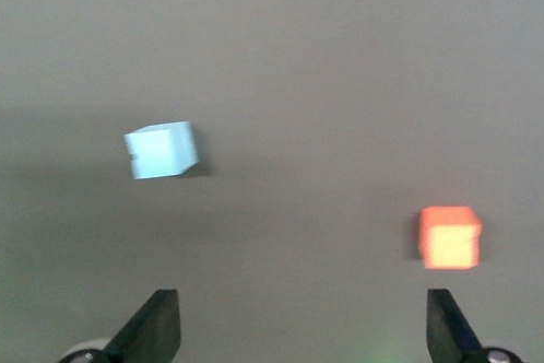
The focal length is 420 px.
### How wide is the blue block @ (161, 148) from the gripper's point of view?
86 millimetres

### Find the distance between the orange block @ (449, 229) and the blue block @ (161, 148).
393 millimetres

